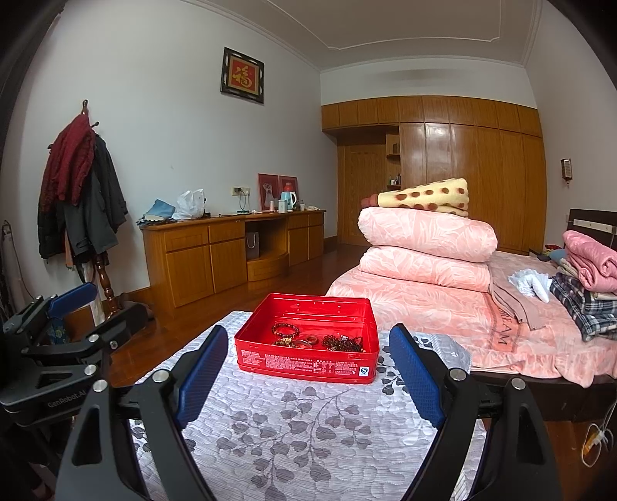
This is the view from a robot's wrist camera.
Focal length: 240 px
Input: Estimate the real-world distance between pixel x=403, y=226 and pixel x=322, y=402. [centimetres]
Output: Around 82.7 cm
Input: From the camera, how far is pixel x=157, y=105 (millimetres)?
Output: Around 1411 mm
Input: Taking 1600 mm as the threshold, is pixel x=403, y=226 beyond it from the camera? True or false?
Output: False
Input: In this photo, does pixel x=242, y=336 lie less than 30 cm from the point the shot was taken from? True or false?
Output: False
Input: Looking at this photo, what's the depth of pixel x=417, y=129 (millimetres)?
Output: Around 2802 mm
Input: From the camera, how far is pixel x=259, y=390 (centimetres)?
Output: Around 34.1 cm
